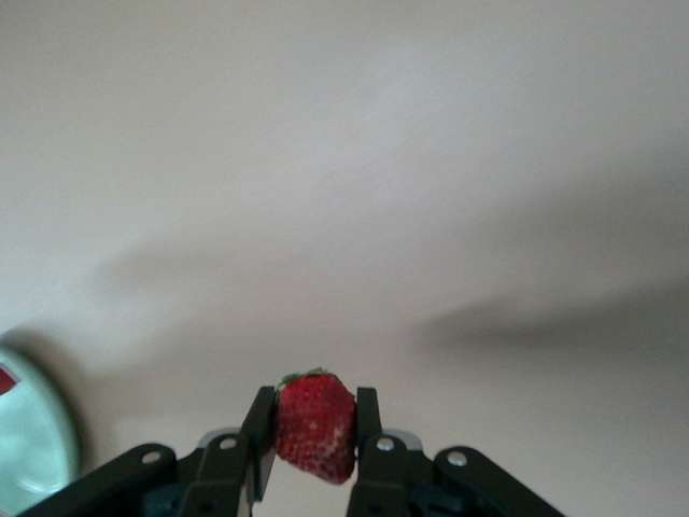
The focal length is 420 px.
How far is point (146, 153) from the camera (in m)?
0.31
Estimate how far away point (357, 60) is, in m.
0.24
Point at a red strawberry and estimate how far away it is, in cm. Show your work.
Pixel: (317, 408)
Opposite edges: (314, 473), (316, 369)
Apparent span = √((316 − 314)² + (473 − 369)²) = 104 px
True span ≈ 3.3 cm
Distance = focal length × true span / apparent span = 420 × 3.3 / 104 = 13.3 cm
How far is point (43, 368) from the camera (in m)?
0.42
